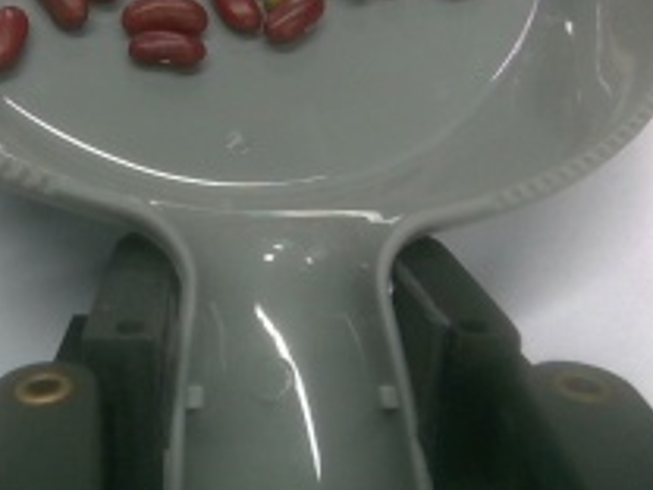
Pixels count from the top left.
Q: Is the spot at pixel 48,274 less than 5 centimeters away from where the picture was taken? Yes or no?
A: no
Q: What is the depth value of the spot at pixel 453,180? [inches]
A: 4.6 inches from the camera.
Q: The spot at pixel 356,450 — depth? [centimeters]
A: It's roughly 7.9 centimeters from the lens.
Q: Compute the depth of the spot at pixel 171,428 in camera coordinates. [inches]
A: I'd estimate 3.0 inches.
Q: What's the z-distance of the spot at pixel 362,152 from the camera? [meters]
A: It's about 0.120 meters away.
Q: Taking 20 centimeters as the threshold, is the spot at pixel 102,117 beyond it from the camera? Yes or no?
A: no
